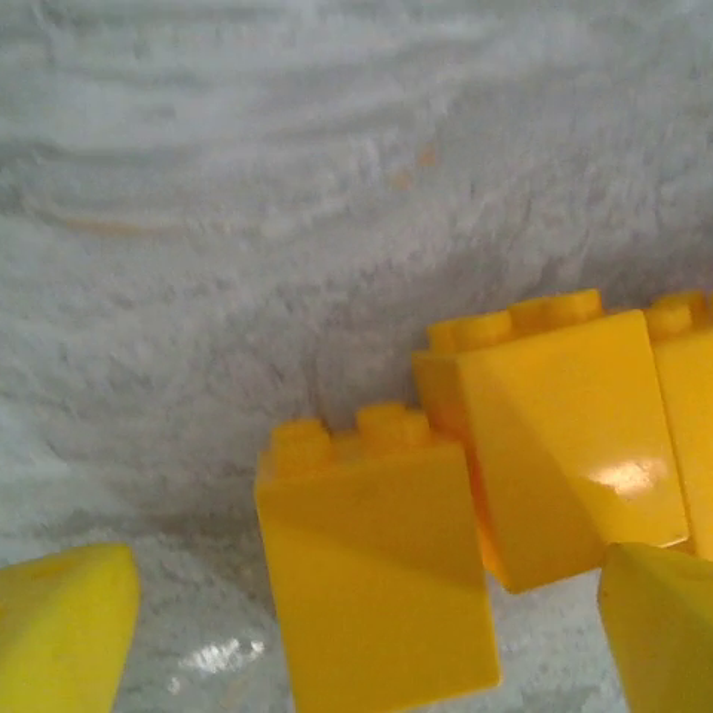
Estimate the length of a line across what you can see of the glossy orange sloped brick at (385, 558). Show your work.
Physical size: about 3.1 cm
Edge pixels: (271, 579), (477, 543)
Apparent size = sqrt((477 - 271)^2 + (579 - 543)^2) = 209 px
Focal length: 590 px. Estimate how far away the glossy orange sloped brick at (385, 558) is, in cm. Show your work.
Distance from the camera = focal length * physical size / apparent size = 590 * 3.1 / 209 = 8.8 cm
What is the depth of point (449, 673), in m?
0.088
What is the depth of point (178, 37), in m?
0.110
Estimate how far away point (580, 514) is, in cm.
9.0
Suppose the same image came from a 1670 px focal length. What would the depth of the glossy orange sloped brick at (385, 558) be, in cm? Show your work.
Distance from the camera = focal length * physical size / apparent size = 1670 * 3.1 / 209 = 24.8 cm
